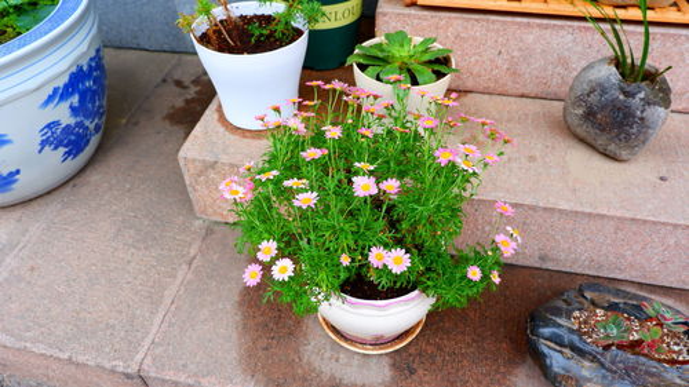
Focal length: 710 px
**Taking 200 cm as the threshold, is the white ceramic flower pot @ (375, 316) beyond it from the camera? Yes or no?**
no

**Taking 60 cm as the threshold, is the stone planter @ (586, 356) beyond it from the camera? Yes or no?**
yes

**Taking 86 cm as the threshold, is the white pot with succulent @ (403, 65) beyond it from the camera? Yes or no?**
yes

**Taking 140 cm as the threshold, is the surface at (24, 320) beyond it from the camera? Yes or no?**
no

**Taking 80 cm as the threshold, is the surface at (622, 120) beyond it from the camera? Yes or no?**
yes

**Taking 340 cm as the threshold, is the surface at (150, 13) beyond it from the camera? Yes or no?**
no

